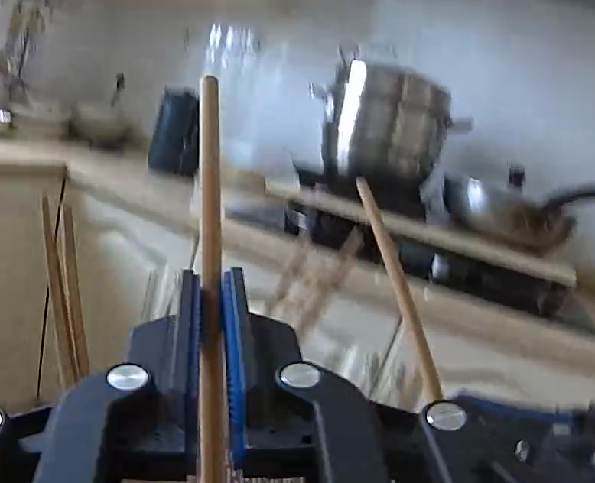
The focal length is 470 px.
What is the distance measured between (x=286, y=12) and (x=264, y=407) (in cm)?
146.0

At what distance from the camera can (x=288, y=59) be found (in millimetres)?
1382

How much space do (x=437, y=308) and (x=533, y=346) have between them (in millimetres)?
179

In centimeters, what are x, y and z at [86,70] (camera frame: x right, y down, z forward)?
(-78.4, -63.3, 155.6)

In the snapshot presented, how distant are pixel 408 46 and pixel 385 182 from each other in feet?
1.696

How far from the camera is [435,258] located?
0.840m

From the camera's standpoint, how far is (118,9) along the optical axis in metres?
1.582

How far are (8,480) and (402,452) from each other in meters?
0.069

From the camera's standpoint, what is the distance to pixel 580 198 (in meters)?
0.641

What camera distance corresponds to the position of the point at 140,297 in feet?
3.165

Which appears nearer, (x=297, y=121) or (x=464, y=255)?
(x=464, y=255)

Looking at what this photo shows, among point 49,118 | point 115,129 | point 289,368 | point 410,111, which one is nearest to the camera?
point 289,368

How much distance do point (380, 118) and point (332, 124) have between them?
11.2 cm

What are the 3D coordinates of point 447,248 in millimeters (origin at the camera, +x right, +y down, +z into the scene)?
(286, 20, 871)

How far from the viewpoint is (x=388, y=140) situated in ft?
3.106

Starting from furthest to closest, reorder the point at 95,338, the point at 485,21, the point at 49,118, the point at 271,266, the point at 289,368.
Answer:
the point at 49,118 > the point at 485,21 > the point at 95,338 > the point at 271,266 > the point at 289,368

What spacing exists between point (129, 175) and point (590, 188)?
3.179 ft

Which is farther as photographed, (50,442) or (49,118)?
(49,118)

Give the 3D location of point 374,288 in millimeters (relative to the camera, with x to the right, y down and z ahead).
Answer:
(126, 78, 766)

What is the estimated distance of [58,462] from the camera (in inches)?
2.36

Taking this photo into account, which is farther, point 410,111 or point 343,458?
point 410,111

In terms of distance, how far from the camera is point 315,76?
1.357 meters

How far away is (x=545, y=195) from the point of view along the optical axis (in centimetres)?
114.7
